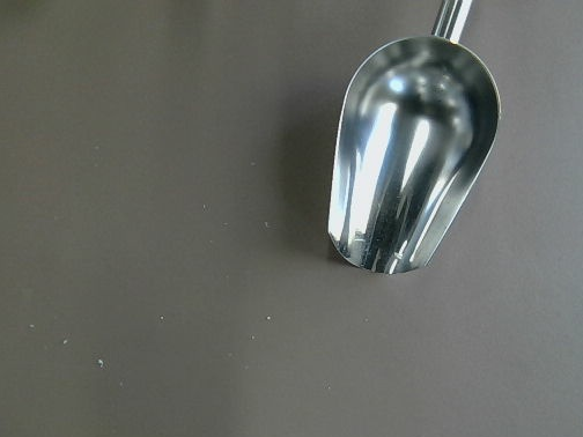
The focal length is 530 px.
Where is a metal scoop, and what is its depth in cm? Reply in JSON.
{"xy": [420, 109], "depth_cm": 35.2}
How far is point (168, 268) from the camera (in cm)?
35.7
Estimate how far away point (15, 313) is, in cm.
35.2
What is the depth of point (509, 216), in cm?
36.8
